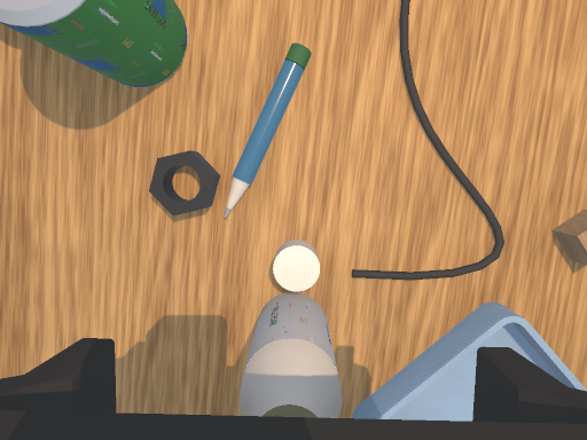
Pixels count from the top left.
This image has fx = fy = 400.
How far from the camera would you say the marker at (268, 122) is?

26.1 cm

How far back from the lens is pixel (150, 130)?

27.7 cm

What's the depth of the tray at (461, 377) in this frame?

29.2 cm

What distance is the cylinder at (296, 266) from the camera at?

26.3 cm

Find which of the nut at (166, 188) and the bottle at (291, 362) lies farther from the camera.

the nut

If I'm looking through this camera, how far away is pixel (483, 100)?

27.2 cm

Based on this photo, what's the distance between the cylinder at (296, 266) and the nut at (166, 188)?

10.0 cm

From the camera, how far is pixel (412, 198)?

28.1 cm

